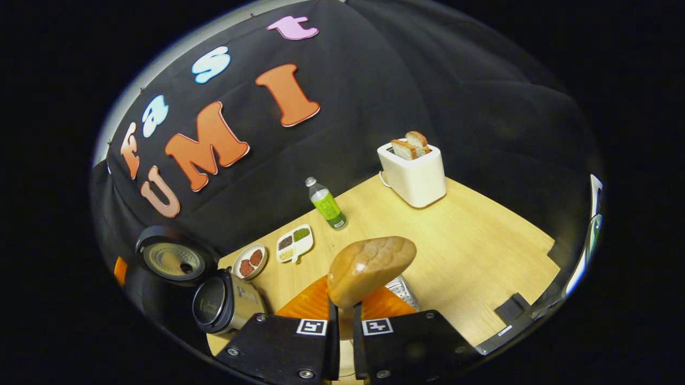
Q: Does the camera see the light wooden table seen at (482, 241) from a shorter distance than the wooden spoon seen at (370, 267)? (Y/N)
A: N
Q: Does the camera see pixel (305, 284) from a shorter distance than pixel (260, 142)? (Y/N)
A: Y
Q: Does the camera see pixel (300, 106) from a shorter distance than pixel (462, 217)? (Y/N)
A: N
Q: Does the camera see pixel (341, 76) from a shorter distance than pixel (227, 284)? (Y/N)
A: N
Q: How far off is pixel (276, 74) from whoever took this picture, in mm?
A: approx. 468 millimetres
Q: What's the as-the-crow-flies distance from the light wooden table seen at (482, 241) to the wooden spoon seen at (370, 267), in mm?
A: approx. 356 millimetres
